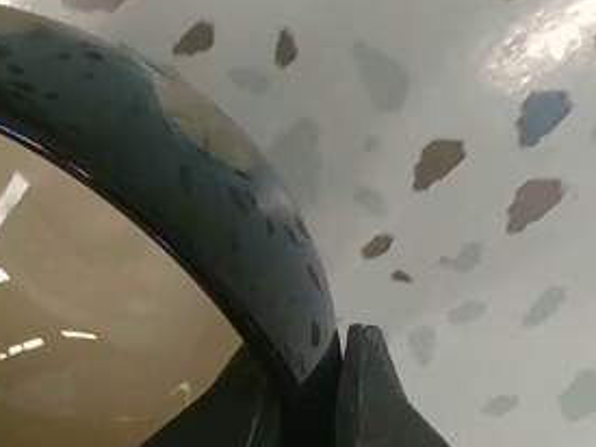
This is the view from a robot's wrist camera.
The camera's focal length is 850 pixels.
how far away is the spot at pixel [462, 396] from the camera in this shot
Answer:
~271 mm
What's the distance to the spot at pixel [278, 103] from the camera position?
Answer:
~240 mm
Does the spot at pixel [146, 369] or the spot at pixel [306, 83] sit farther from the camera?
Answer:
the spot at pixel [306, 83]
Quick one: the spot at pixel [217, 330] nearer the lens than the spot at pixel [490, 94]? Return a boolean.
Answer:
true
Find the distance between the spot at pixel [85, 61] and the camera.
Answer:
~115 mm
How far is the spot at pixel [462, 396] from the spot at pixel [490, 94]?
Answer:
~99 mm
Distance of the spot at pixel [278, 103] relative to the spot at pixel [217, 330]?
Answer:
~94 mm
